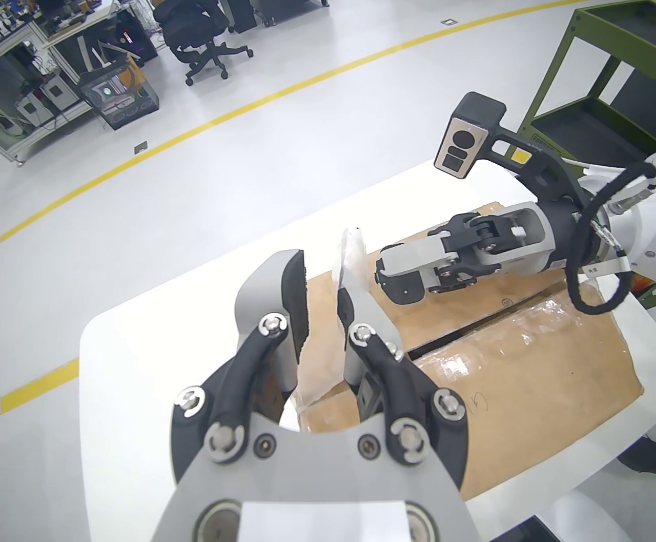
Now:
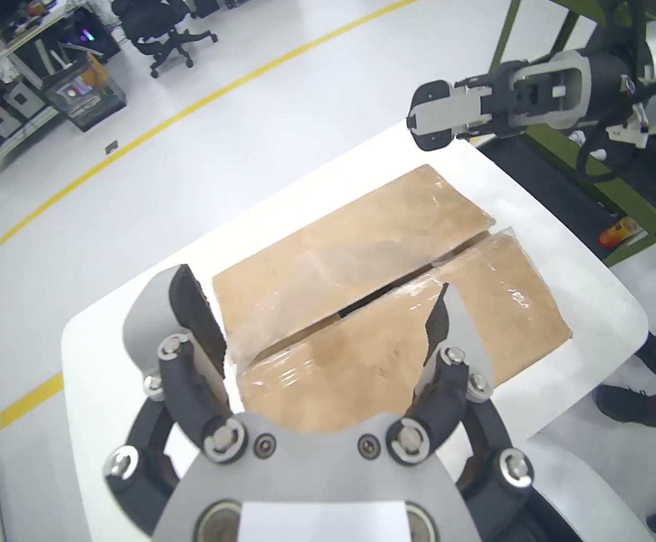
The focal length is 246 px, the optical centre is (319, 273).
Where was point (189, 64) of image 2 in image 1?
[224, 76]
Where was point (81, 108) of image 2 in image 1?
[115, 107]
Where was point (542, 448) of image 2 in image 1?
[564, 495]
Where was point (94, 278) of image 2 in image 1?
[109, 274]
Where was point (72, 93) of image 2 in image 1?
[107, 91]
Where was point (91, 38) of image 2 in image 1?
[130, 41]
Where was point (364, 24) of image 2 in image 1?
[396, 52]
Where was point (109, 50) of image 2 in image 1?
[147, 54]
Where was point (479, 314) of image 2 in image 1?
[561, 366]
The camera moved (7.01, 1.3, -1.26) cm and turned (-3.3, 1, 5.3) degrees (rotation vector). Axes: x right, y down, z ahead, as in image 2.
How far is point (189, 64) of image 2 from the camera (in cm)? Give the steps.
Match in image 1: (224, 76)
Lens distortion: too large to triangulate
Depth ~ 199.3 cm
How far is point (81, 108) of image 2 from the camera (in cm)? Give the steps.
Match in image 1: (115, 107)
Lens distortion: too large to triangulate
Depth ~ 185.6 cm
